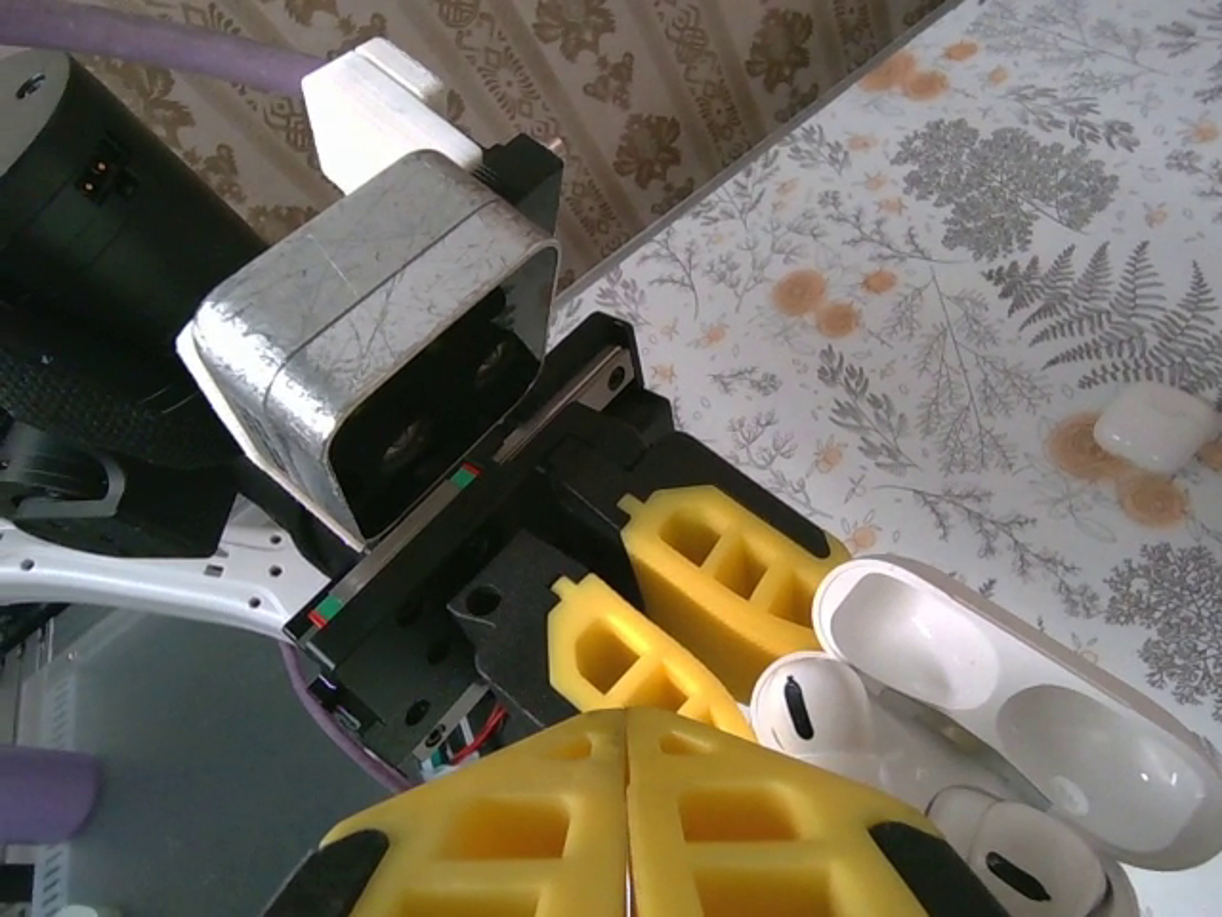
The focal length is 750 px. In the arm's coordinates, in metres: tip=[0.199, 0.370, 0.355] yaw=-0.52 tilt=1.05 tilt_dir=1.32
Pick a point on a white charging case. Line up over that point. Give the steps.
White charging case: pixel (1127, 774)
Where the gripper would land: (922, 864)
Error right in the image ≈ 0.057 m
Error up in the image ≈ -0.003 m
Image right, in the arm's axes = (cos(yaw), sin(yaw)) = (cos(-0.52), sin(-0.52)) = (0.868, -0.497)
Image up, in the arm's axes = (-sin(yaw), cos(yaw)) = (0.497, 0.868)
Move = error right × image right + error up × image up = 0.057 × (0.868, -0.497) + (-0.003) × (0.497, 0.868) = (0.048, -0.031) m
New position = tip + move = (0.199, 0.370) + (0.048, -0.031) = (0.247, 0.339) m
Distance to move = √(0.048² + (-0.031)²) = 0.057 m
Lined up before the move (within 0.02 m)? 0.057 ≥ 0.02, so no
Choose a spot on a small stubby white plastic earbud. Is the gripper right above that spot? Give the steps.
Small stubby white plastic earbud: pixel (1156, 425)
Where the gripper would land: (922, 864)
Error right in the image ≈ 0.158 m
Error up in the image ≈ 0.191 m
Image right, in the arm's axes = (cos(yaw), sin(yaw)) = (cos(-0.52), sin(-0.52)) = (0.868, -0.497)
Image up, in the arm's axes = (-sin(yaw), cos(yaw)) = (0.497, 0.868)
Move = error right × image right + error up × image up = 0.158 × (0.868, -0.497) + 0.191 × (0.497, 0.868) = (0.232, 0.087) m
New position = tip + move = (0.199, 0.370) + (0.232, 0.087) = (0.431, 0.457) m
Distance to move = √(0.232² + 0.087²) = 0.248 m
Lined up (within 0.02 m)? 0.248 ≥ 0.02, so no
